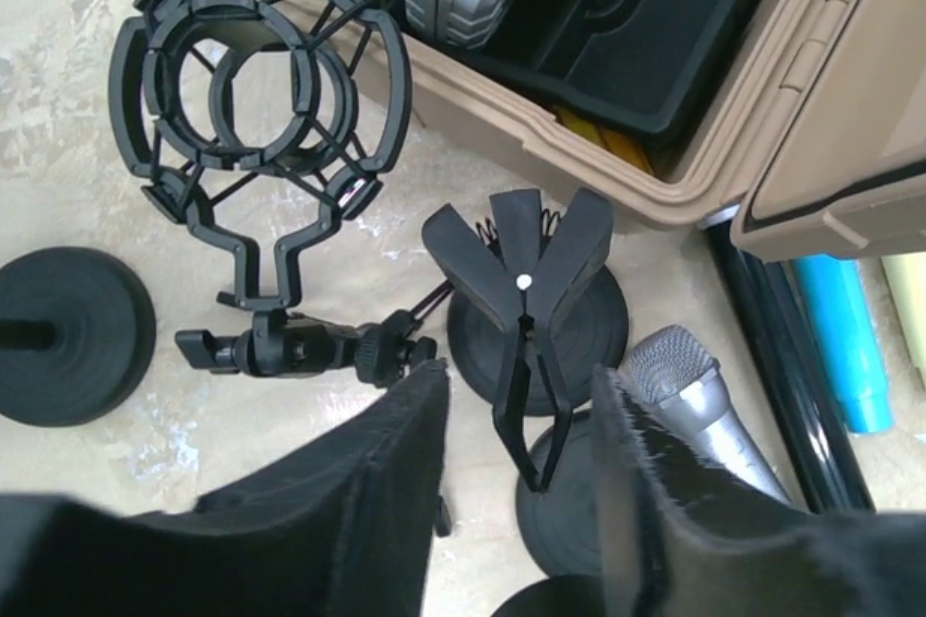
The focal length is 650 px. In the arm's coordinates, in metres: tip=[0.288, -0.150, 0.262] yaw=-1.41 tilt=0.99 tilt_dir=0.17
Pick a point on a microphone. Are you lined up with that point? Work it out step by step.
Microphone: pixel (670, 370)
Where the gripper would land if lowered straight down: (522, 375)
Error right in the picture ≈ 0.070 m
Error up in the picture ≈ 0.001 m
Picture right, in the arm's axes = (cos(yaw), sin(yaw)) = (cos(-1.41), sin(-1.41)) = (0.160, -0.987)
Picture up, in the arm's axes = (-sin(yaw), cos(yaw)) = (0.987, 0.160)
Move = error right × picture right + error up × picture up = 0.070 × (0.160, -0.987) + 0.001 × (0.987, 0.160) = (0.012, -0.069) m
Goal = tip + move = (0.288, -0.150) + (0.012, -0.069) = (0.300, -0.219) m
Length of the move = √(0.012² + (-0.069)²) = 0.070 m
Lined up (within 0.02 m)? 0.070 ≥ 0.02, so no
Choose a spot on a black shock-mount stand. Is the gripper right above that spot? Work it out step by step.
Black shock-mount stand: pixel (294, 346)
Where the gripper would land if lowered straight down: (522, 375)
Error right in the picture ≈ -0.078 m
Error up in the picture ≈ 0.009 m
Picture right, in the arm's axes = (cos(yaw), sin(yaw)) = (cos(-1.41), sin(-1.41)) = (0.160, -0.987)
Picture up, in the arm's axes = (-sin(yaw), cos(yaw)) = (0.987, 0.160)
Move = error right × picture right + error up × picture up = -0.078 × (0.160, -0.987) + 0.009 × (0.987, 0.160) = (-0.004, 0.078) m
Goal = tip + move = (0.288, -0.150) + (-0.004, 0.078) = (0.284, -0.072) m
Length of the move = √((-0.004)² + 0.078²) = 0.078 m
Lined up (within 0.02 m)? 0.078 ≥ 0.02, so no
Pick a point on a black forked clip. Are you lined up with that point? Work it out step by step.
Black forked clip: pixel (524, 285)
Where the gripper would land if lowered straight down: (522, 375)
Error right in the picture ≈ 0.001 m
Error up in the picture ≈ 0.022 m
Picture right, in the arm's axes = (cos(yaw), sin(yaw)) = (cos(-1.41), sin(-1.41)) = (0.160, -0.987)
Picture up, in the arm's axes = (-sin(yaw), cos(yaw)) = (0.987, 0.160)
Move = error right × picture right + error up × picture up = 0.001 × (0.160, -0.987) + 0.022 × (0.987, 0.160) = (0.022, 0.003) m
Goal = tip + move = (0.288, -0.150) + (0.022, 0.003) = (0.310, -0.147) m
Length of the move = √(0.022² + 0.003²) = 0.022 m
Lined up (within 0.02 m)? 0.022 ≥ 0.02, so no
